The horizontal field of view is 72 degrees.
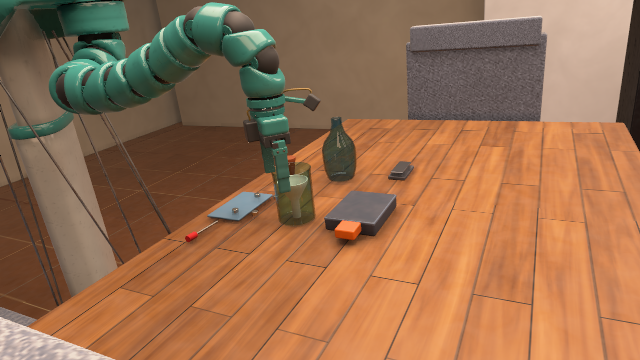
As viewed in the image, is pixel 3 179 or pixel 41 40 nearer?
pixel 41 40

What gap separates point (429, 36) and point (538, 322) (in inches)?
52.85

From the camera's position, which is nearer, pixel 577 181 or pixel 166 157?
pixel 577 181

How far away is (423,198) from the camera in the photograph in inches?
43.31

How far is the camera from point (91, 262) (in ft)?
4.39

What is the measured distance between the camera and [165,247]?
3.252 feet

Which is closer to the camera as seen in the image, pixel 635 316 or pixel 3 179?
pixel 635 316

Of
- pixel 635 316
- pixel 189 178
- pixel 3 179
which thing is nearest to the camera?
pixel 635 316

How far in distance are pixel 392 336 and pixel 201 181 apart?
325.0 centimetres

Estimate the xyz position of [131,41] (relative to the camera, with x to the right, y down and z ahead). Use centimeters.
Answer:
(-227.2, -167.0, 527.3)

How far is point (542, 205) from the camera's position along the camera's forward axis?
100.1 cm

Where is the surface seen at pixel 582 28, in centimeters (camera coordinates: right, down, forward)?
(175.3, -101.2, 292.0)

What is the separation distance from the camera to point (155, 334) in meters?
0.71

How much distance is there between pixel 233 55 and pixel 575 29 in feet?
9.84

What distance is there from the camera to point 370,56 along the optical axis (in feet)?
14.40

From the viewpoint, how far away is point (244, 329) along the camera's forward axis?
0.70 m

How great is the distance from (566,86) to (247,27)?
9.913 feet

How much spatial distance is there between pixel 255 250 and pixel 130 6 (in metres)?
5.28

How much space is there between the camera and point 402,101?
441.4 centimetres

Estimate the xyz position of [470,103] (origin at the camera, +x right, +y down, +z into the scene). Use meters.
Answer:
(0.609, -0.310, 1.770)

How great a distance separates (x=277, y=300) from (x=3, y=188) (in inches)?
172.06

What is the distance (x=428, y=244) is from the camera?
2.920ft

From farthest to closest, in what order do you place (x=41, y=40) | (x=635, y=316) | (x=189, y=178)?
(x=189, y=178), (x=41, y=40), (x=635, y=316)
